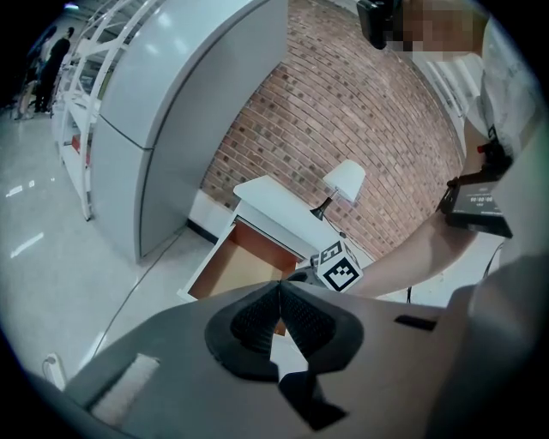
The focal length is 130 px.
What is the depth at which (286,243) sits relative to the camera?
1.455 ft

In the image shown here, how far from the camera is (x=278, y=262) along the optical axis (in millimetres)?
529

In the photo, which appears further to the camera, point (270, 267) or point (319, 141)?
point (319, 141)

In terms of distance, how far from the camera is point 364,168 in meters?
0.82

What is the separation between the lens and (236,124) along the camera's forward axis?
2.488 ft

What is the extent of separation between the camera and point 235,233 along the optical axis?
48.3 centimetres

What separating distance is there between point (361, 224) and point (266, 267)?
904mm

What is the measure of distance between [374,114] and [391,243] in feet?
3.88

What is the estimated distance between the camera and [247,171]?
88.2cm

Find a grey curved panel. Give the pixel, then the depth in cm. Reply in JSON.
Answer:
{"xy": [179, 112], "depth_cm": 32.2}

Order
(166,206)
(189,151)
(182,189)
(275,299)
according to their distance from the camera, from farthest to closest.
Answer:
(182,189) > (166,206) > (189,151) > (275,299)

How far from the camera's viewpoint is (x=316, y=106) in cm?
68.7

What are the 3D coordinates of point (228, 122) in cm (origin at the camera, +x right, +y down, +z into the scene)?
(-28.5, -57.5, 65.4)

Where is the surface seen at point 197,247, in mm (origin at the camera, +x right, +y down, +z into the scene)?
(-627, 241, 938)

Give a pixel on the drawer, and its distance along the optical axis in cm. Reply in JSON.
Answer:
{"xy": [236, 271], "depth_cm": 44.2}

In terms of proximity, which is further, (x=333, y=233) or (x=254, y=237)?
(x=333, y=233)

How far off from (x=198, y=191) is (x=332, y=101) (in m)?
1.17

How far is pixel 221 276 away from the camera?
1.309ft

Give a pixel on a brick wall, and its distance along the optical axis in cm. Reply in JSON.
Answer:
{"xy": [360, 112], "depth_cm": 66.6}

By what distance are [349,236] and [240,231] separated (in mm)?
958
